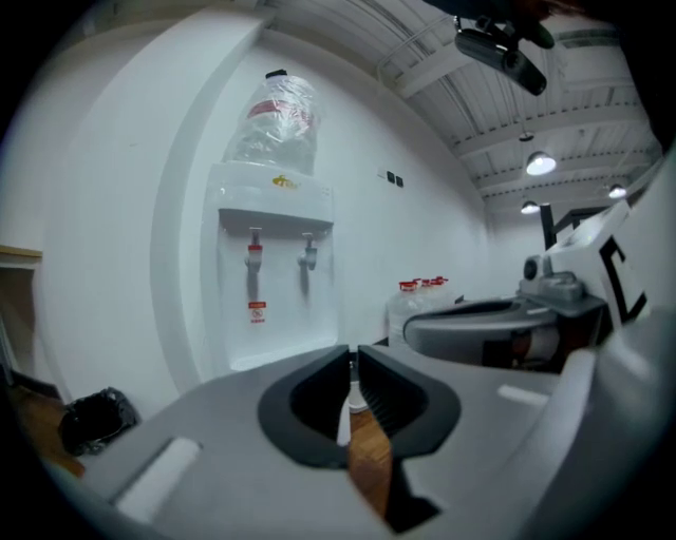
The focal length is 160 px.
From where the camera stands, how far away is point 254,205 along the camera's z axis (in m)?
0.249

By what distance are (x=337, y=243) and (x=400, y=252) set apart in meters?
0.884

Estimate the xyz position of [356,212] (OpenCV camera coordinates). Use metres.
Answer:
(0.098, -0.322, 0.898)

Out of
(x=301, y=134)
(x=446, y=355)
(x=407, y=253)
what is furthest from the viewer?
(x=407, y=253)

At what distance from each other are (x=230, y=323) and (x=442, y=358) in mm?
308

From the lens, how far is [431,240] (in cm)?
140.5

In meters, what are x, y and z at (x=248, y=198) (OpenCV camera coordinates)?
(-0.159, -0.120, 0.243)

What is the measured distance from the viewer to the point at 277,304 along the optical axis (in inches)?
11.96

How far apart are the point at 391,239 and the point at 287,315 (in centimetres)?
93.0

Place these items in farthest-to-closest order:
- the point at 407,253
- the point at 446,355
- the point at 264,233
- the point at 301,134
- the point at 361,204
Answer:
the point at 407,253 > the point at 361,204 > the point at 301,134 > the point at 264,233 > the point at 446,355

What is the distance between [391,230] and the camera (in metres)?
1.067

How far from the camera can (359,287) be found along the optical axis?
90.0cm

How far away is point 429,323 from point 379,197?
107.7 cm

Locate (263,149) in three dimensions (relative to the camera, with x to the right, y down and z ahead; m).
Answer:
(-0.178, -0.278, 0.300)

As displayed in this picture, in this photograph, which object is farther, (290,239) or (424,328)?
(290,239)

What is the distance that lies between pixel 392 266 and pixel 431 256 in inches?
24.44

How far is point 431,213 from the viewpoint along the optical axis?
57.16 inches

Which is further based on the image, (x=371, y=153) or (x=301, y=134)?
(x=371, y=153)

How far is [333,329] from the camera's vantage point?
1.183 feet

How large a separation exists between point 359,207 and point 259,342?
86.2 centimetres

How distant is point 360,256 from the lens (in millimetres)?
908

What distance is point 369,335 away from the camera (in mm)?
942

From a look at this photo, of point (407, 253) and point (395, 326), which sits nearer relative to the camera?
point (395, 326)
